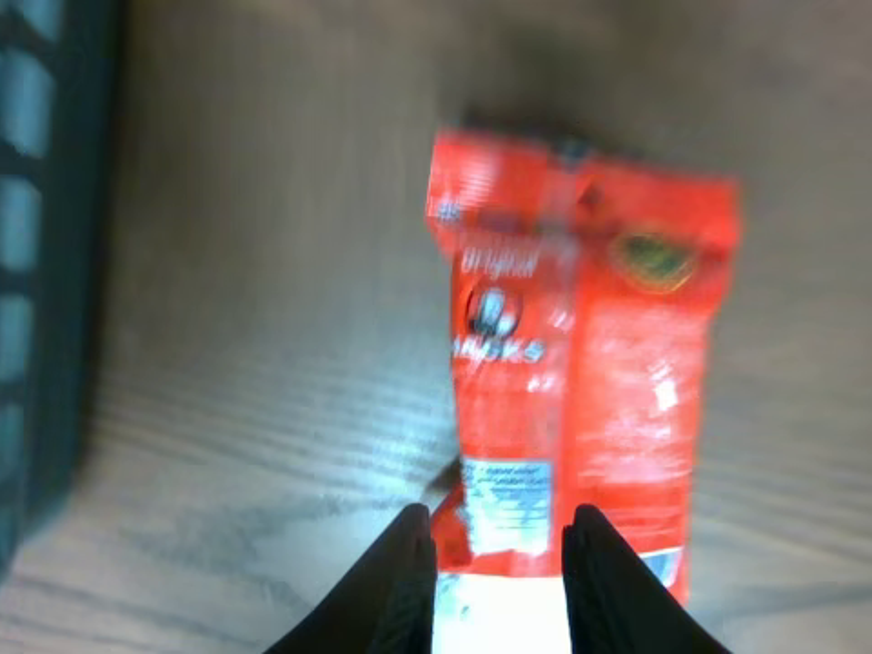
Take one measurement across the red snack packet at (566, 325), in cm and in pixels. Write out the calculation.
True size ≈ 14.7 cm
Edge pixels: (531, 576), (591, 157)
Size in pixels = √((591 − 531)² + (576 − 157)²) = 423 px
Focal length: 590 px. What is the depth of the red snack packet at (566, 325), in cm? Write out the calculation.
Depth = focal length × true size / size in pixels = 590 × 14.7 / 423 = 20.5 cm
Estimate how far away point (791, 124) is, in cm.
21.8
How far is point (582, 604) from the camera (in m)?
0.075
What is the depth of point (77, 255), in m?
0.218
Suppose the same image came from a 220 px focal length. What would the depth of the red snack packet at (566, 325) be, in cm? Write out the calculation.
Depth = focal length × true size / size in pixels = 220 × 14.7 / 423 = 7.6 cm
